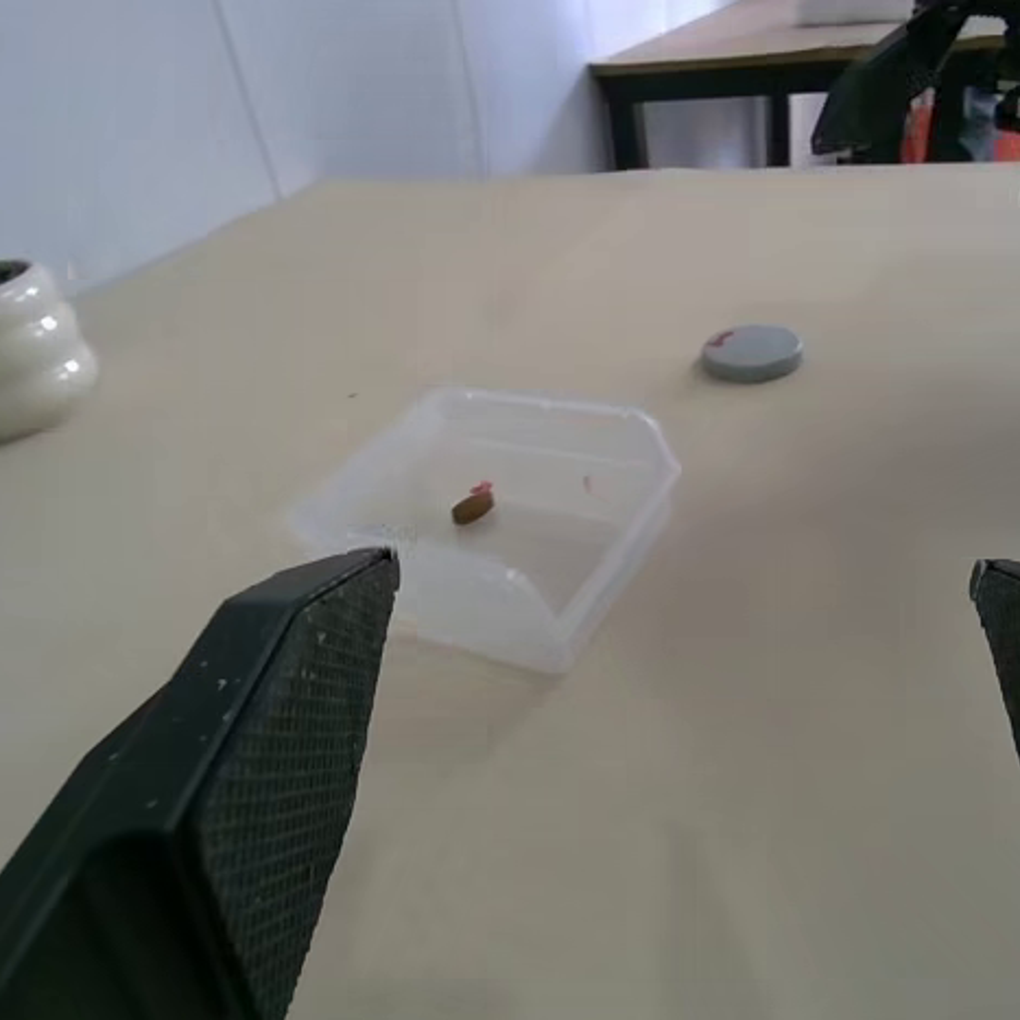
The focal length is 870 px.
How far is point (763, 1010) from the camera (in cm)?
18.5
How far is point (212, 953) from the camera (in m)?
0.06
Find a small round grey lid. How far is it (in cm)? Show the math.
Position in the image: (754, 350)
Edge pixels: (702, 354), (800, 354)
Size in the image = 800 − 702 = 98 px
Physical size ≈ 5.1 cm
Distance from the camera = focal length × physical size ÷ size in the image = 870 × 5.1 ÷ 98 = 45.3 cm
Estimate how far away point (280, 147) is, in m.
0.86
